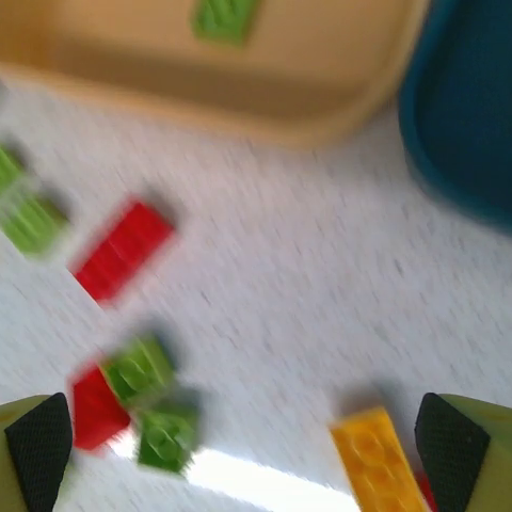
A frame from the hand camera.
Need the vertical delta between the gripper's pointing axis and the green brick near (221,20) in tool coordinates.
up 91 millimeters

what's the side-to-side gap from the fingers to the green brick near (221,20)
left 11 millimeters

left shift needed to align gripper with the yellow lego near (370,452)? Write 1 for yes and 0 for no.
0

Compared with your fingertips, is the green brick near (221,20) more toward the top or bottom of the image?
top

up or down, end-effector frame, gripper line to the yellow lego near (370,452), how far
down 109 millimeters

